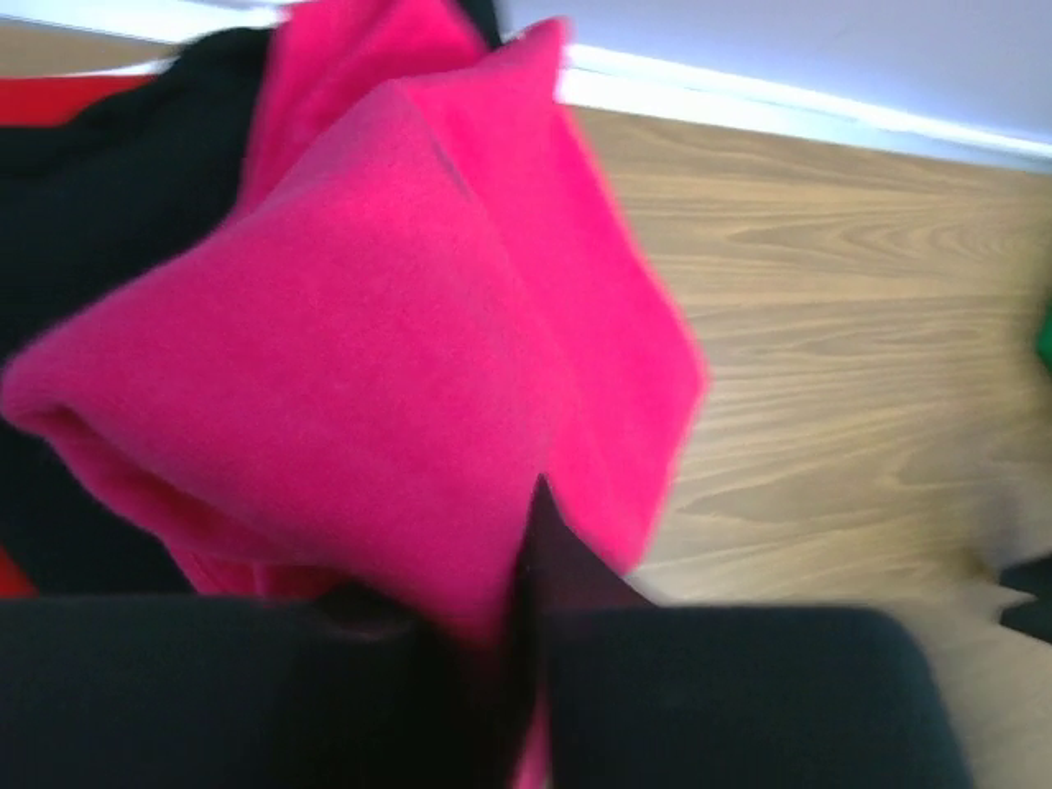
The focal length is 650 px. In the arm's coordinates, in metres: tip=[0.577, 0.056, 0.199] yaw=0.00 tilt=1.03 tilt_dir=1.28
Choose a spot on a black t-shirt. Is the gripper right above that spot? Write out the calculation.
Black t-shirt: pixel (99, 216)
Going straight down, the gripper lands at: (363, 473)
Offset right in the image ~ -0.096 m
Offset up in the image ~ 0.078 m
Image right, in the arm's axes = (cos(yaw), sin(yaw)) = (cos(0.00), sin(0.00)) = (1.000, 0.000)
Image up, in the arm's axes = (-sin(yaw), cos(yaw)) = (0.000, 1.000)
Move = offset right * image right + offset up * image up = -0.096 * (1.000, 0.000) + 0.078 * (0.000, 1.000) = (-0.096, 0.078) m
Goal = tip + move = (0.577, 0.056) + (-0.096, 0.078) = (0.481, 0.134) m
Length of the move = sqrt((-0.096)**2 + 0.078**2) = 0.124 m
Lined up (within 0.02 m)? 0.124 >= 0.02, so no
